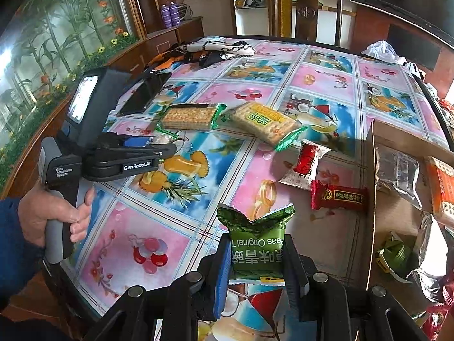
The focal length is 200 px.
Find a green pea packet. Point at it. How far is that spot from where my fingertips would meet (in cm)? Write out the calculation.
Where the fingertips would meet: pixel (255, 242), depth ≈ 12.9 cm
Green pea packet: pixel (257, 239), depth ≈ 10.8 cm
Ahead = object depth - fingertip depth = 10.8 - 12.9 = -2.1 cm
Right of the fingertips ≈ 0.1 cm
Down from the fingertips ≈ -0.7 cm
Total distance = √(ahead² + right² + down²) = √((-2.1)² + 0.1² + (-0.7)²) = 2.2 cm
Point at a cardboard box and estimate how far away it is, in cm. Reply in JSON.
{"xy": [373, 191], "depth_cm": 17.2}
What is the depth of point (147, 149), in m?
0.18
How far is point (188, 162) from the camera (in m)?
0.25
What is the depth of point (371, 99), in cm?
31.6
